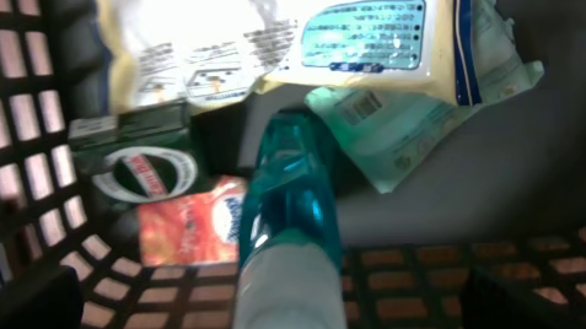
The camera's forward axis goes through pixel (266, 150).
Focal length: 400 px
Q1. What translation, in mm, carries the fingertip point onto the dark green packet? Express it along the camera axes: x right, y down, z forward.
A1. -67, -34, 111

